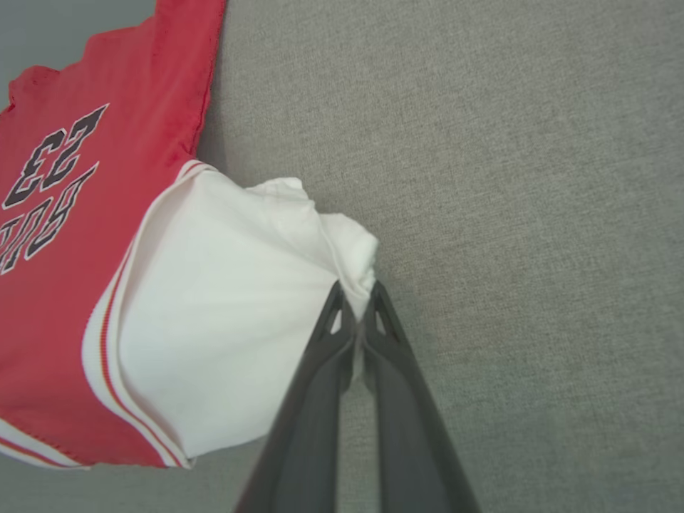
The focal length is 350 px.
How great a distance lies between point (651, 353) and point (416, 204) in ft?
0.399

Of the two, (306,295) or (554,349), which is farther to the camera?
(554,349)

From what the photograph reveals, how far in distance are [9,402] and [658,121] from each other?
33.2 cm

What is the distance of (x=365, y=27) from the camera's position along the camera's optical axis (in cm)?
22.4

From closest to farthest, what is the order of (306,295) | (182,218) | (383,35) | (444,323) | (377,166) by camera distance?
(306,295) → (182,218) → (444,323) → (377,166) → (383,35)

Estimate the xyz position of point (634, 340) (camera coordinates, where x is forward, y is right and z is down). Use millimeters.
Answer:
(145, 125, 36)

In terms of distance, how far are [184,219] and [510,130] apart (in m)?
0.164

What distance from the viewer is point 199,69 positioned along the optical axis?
24.0cm

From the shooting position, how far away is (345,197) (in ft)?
0.650

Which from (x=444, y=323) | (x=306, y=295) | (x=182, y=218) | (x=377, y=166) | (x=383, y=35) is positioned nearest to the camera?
(x=306, y=295)

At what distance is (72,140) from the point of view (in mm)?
266

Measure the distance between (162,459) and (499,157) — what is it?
20.9 cm

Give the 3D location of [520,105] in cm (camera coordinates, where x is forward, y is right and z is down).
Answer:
(18.0, 9.3, -7.9)

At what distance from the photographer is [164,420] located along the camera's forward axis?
0.136 m

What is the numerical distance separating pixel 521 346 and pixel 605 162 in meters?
0.096

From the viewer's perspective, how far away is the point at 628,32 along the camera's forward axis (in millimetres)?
172

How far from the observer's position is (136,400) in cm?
13.4

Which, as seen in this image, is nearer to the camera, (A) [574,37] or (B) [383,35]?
(A) [574,37]

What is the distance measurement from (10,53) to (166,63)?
56.4 centimetres

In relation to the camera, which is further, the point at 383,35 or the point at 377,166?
the point at 383,35

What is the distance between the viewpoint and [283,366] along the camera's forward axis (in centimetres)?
11.8

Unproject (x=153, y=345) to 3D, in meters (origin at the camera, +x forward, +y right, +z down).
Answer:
(0.127, -0.069, 0.033)

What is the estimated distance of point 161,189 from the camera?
0.171m
